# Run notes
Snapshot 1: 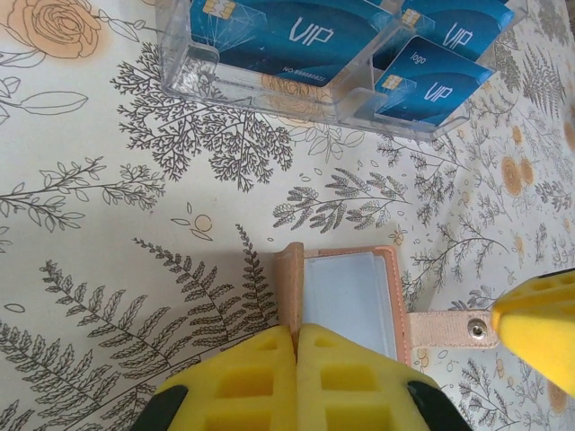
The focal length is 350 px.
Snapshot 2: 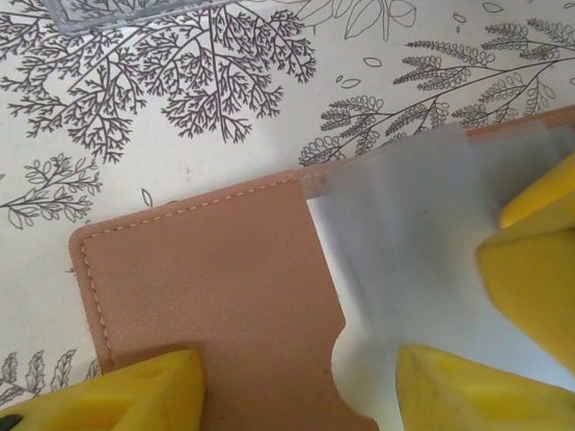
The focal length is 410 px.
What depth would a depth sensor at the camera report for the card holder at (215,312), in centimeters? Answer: 10.1 centimeters, roughly.
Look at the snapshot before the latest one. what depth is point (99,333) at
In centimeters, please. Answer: I'd say 11.9 centimeters.
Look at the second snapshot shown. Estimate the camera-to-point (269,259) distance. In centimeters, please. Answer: Looks like 10.5 centimeters.
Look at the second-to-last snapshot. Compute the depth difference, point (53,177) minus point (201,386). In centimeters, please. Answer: 5.5 centimeters farther.
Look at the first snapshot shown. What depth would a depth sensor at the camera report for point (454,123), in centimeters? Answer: I'd estimate 28.2 centimeters.
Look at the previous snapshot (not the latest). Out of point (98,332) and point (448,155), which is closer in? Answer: It's point (98,332).
